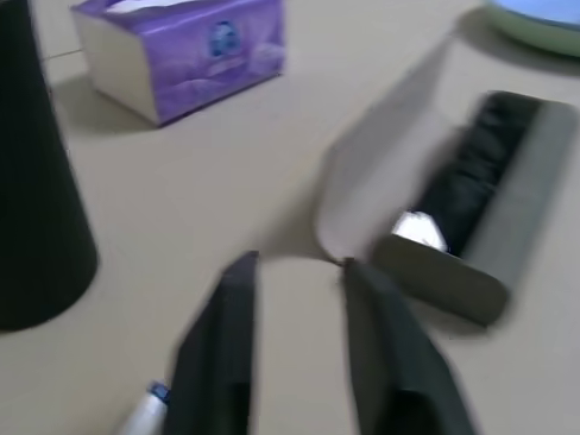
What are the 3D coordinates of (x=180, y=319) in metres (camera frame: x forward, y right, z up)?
(0.194, -0.047, -0.043)

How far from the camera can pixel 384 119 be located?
23.6 centimetres

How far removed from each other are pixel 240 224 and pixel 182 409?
17.0cm

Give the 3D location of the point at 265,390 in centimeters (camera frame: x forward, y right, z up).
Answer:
(16.9, -0.9, -6.4)

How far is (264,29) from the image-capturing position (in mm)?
339

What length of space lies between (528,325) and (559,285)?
2.9cm

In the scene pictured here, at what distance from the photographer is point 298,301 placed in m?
0.201

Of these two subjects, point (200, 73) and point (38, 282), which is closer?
point (38, 282)

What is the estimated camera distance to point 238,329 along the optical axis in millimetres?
86

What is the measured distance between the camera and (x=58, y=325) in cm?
19.0

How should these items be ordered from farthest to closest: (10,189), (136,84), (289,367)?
(136,84) > (289,367) > (10,189)

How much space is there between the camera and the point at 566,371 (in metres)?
0.176

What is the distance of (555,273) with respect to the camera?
0.213 m

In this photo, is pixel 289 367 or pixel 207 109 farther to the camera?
pixel 207 109

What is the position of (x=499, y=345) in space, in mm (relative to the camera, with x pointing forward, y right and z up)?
(184, 82, -50)

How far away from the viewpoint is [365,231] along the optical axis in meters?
0.233

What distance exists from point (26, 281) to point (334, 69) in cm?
28.5

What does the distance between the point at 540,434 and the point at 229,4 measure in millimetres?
290

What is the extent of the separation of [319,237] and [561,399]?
11.2cm

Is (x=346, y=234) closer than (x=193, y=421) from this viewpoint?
No

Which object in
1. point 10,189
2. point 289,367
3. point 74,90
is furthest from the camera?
point 74,90

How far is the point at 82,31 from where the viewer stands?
0.320 m
